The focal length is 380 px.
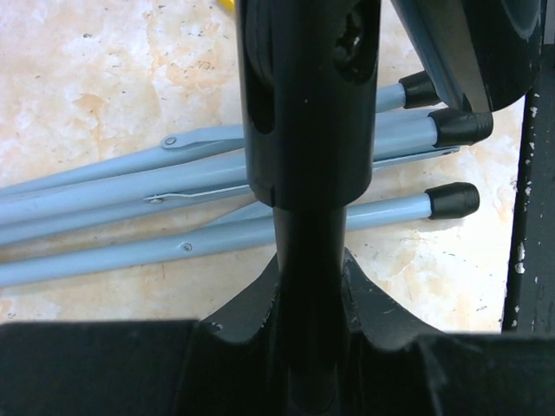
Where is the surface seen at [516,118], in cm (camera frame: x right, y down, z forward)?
(14.8, -5.6, 21.7)

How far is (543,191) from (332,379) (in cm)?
17.3

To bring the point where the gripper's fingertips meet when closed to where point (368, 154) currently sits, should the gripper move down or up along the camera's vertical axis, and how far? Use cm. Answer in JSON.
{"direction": "up", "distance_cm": 3.1}

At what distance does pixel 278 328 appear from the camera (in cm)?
9.3

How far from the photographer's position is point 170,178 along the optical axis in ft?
0.574

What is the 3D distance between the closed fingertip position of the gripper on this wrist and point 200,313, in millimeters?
92

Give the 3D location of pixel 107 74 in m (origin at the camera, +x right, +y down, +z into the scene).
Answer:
(-0.116, -0.091, 0.268)

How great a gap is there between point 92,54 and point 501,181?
0.934 ft

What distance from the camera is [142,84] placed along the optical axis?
0.858ft

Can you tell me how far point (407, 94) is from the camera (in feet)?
0.637

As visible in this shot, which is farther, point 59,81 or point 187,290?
point 59,81

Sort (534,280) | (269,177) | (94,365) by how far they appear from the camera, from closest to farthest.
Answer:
1. (94,365)
2. (269,177)
3. (534,280)

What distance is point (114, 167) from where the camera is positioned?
217mm

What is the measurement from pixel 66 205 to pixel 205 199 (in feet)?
0.204

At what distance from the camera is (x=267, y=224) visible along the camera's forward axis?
20.2cm

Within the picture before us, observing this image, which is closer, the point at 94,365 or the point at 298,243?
the point at 94,365

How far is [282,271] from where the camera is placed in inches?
3.89

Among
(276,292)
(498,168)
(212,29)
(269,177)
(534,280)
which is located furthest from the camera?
(212,29)

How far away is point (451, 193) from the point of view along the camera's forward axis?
18.9 cm

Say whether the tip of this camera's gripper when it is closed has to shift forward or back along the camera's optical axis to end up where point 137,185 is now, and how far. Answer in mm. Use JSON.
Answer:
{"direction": "forward", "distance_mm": 30}

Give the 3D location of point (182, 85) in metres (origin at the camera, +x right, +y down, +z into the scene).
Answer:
(-0.063, -0.082, 0.257)

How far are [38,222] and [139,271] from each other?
0.055 m

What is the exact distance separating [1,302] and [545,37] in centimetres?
37.2

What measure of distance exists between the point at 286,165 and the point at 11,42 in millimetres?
308

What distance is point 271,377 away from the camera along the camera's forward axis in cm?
7.8

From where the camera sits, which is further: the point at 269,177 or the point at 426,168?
the point at 426,168

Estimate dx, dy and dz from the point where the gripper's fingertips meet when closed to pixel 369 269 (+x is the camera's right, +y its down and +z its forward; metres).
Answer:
(0.036, 0.014, 0.055)
